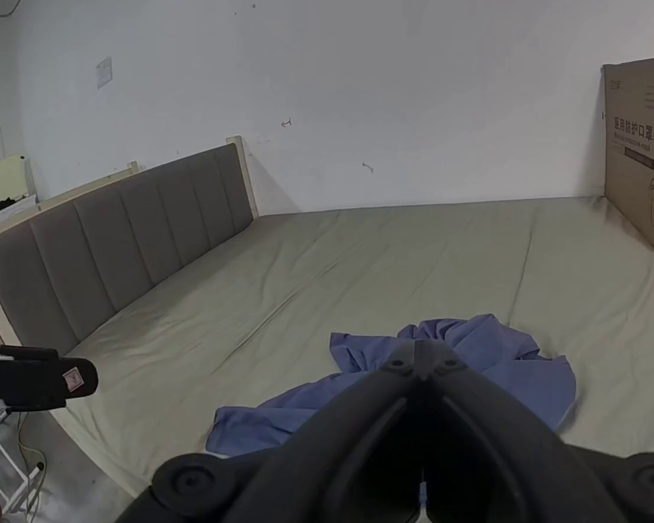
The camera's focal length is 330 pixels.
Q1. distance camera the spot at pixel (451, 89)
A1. approx. 99.9 cm

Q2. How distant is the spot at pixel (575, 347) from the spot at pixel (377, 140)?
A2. approx. 101.3 cm

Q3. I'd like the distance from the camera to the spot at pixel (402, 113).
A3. approx. 111.5 cm

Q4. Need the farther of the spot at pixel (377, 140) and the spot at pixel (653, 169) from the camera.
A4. the spot at pixel (377, 140)

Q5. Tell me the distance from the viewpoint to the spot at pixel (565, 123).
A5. approx. 87.9 cm

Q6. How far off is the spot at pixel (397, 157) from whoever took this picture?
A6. approx. 120.0 cm

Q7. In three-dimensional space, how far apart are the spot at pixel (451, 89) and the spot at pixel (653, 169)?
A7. approx. 72.9 cm

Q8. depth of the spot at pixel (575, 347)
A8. approx. 42.6 cm

